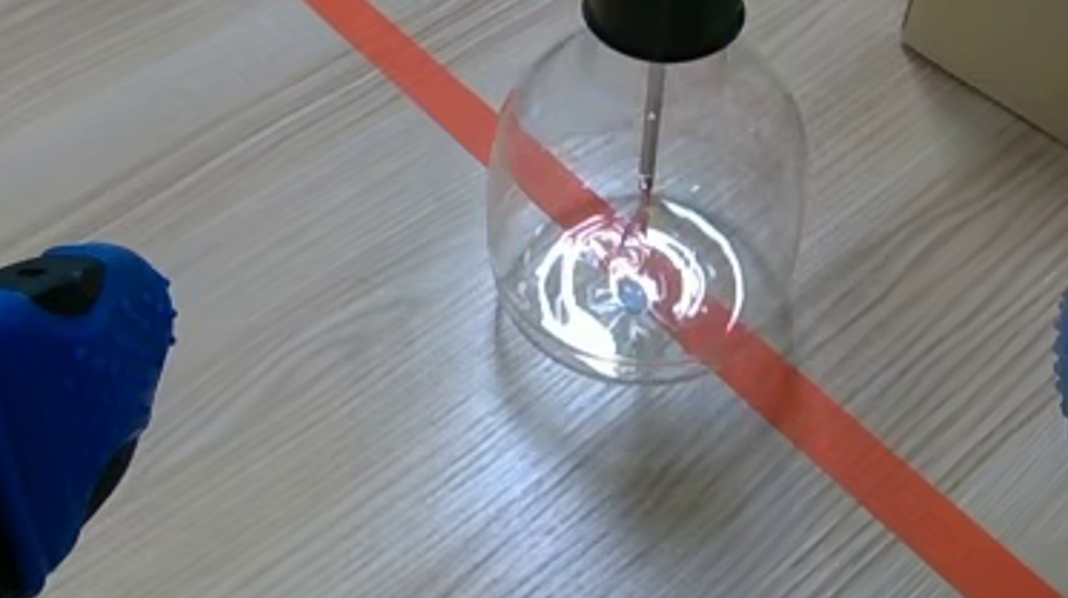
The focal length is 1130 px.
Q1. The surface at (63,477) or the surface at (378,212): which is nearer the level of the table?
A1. The surface at (378,212).

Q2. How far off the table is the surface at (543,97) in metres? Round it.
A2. Around 0.09 meters.

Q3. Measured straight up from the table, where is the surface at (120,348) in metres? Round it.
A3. Around 0.22 meters.

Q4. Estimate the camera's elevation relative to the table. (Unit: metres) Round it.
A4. Around 0.30 meters.

